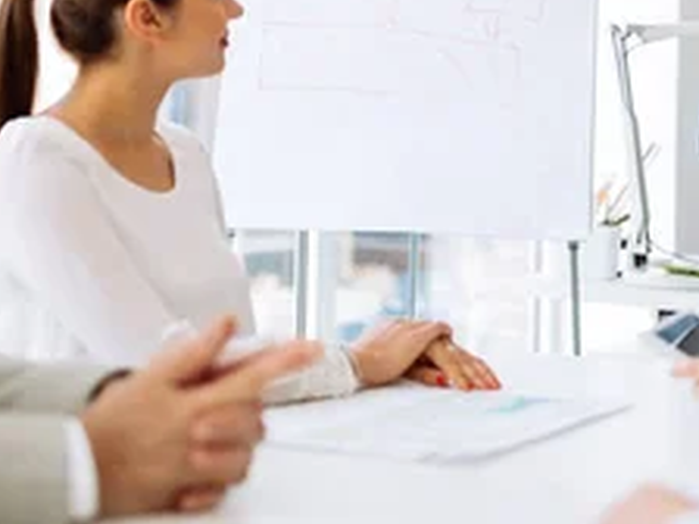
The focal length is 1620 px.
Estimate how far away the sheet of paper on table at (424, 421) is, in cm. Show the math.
Opposite edges: (269, 412), (586, 426)
Physical size ≈ 30.1 cm
Apparent size = √((586 − 269)² + (426 − 412)²) = 317 px
Distance = focal length × physical size ÷ apparent size = 1620 × 30.1 ÷ 317 = 153.8 cm
